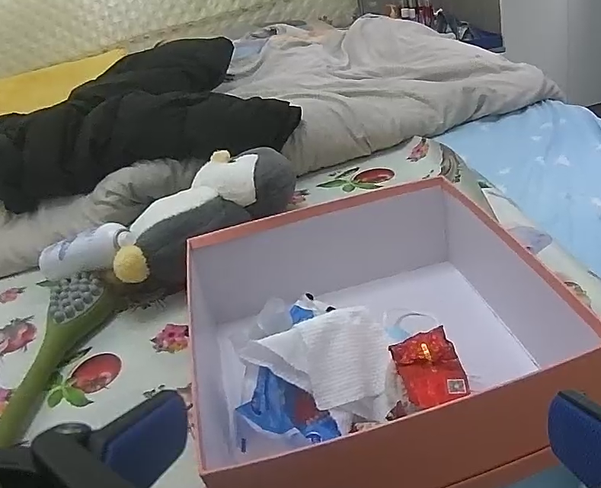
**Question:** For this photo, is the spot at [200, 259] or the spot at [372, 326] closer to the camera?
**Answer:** The spot at [372, 326]

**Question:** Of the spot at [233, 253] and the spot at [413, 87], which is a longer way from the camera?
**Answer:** The spot at [413, 87]

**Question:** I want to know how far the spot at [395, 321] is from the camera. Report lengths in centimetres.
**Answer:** 61.7 cm

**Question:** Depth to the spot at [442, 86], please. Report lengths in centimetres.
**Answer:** 110.2 cm

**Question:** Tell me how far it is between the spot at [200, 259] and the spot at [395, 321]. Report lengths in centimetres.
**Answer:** 22.8 cm

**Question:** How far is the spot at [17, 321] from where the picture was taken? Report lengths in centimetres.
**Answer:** 76.9 cm

